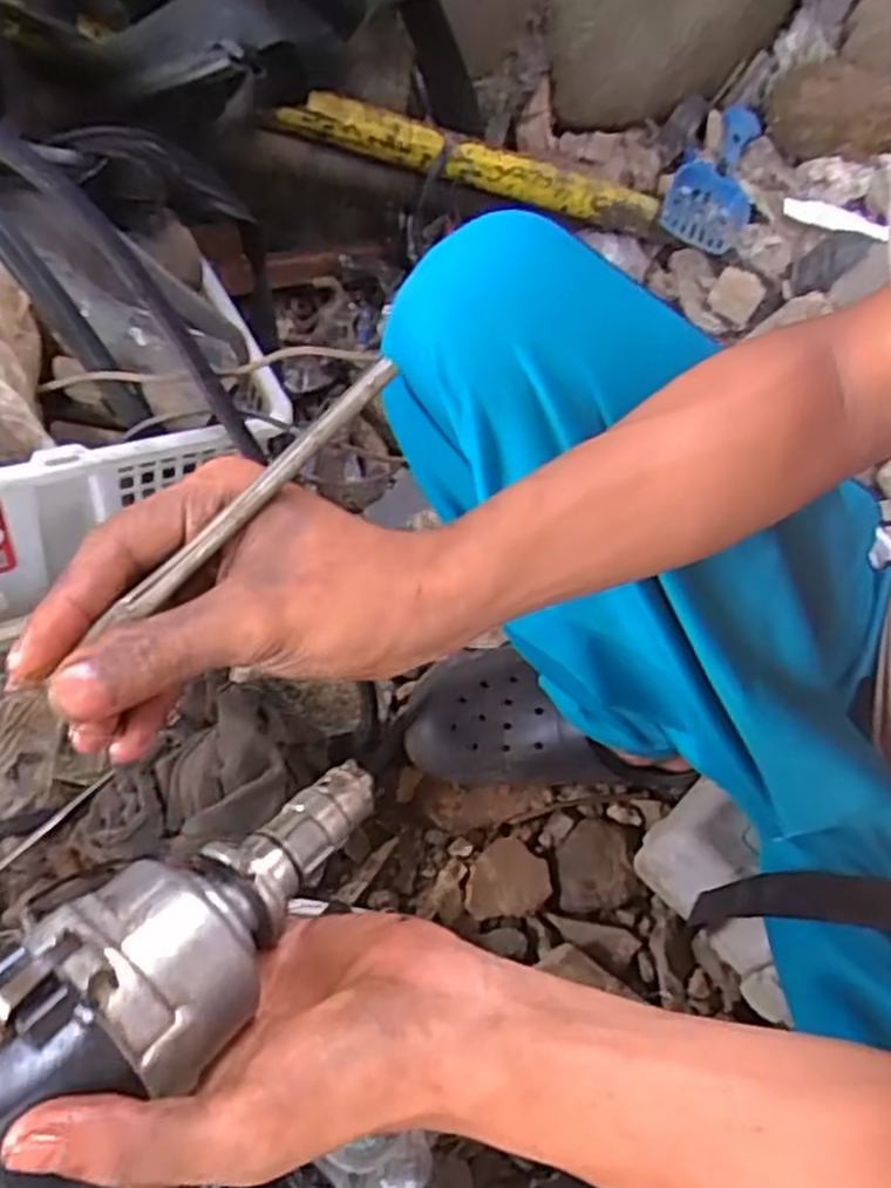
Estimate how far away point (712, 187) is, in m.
0.982
